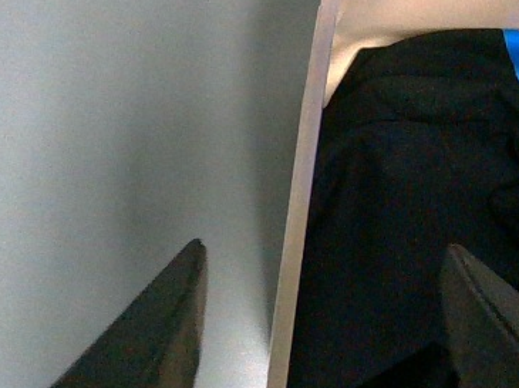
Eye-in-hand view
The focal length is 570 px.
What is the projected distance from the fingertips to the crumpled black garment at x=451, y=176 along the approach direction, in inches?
6.0 in.
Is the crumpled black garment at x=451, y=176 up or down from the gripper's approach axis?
Down.
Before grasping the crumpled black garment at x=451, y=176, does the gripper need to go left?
No.
